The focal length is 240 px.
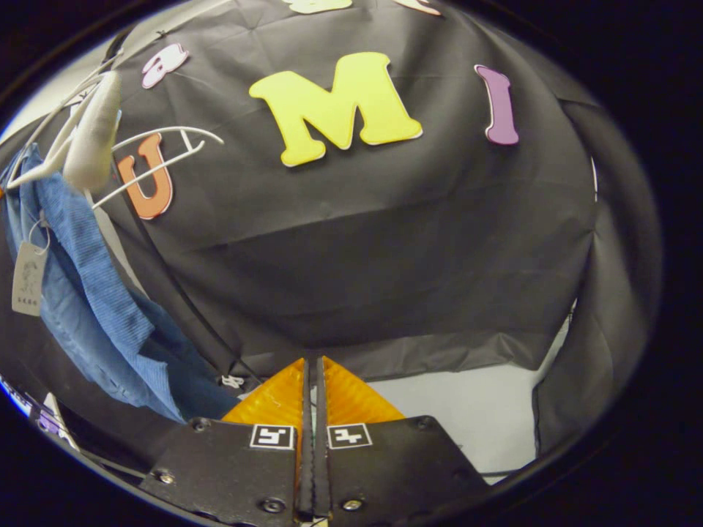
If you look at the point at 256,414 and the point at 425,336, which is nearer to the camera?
the point at 256,414

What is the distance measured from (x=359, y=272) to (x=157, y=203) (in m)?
0.690

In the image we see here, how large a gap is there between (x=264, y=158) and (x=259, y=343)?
0.785 meters

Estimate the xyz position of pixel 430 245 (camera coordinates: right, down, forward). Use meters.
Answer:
(0.214, -0.055, 0.606)

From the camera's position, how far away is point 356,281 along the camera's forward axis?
66.7 centimetres

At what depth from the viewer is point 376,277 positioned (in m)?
0.661

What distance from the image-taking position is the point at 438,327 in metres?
0.842

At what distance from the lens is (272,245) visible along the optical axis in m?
0.603

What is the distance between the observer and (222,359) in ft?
2.704

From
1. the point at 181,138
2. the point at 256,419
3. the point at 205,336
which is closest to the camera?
the point at 256,419

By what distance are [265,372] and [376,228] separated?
2.838 feet

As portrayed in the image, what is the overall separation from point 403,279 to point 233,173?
576mm

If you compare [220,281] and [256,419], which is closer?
[256,419]

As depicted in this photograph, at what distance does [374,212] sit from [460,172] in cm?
25.5

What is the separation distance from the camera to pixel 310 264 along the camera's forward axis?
635 millimetres

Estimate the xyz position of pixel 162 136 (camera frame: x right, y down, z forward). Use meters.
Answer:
(-0.545, -0.459, 0.431)

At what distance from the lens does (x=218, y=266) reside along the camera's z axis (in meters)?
0.644

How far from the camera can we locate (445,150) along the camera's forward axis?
0.465 meters

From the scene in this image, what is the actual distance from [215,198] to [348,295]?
502mm

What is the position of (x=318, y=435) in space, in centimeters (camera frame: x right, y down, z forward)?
(-0.8, 6.9, 6.1)

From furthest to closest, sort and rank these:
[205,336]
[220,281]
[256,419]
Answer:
[205,336], [220,281], [256,419]

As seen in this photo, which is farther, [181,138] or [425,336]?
[425,336]

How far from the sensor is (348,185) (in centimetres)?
52.2
